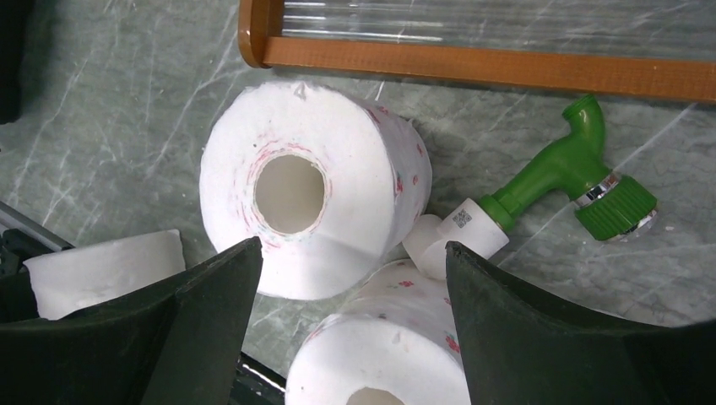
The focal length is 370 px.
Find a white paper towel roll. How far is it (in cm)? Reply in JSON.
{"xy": [317, 175], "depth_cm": 17.8}
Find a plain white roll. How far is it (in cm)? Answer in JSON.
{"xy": [85, 276], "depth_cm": 27.4}
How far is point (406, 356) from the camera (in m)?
0.17
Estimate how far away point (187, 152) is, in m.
0.34
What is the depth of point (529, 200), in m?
0.23
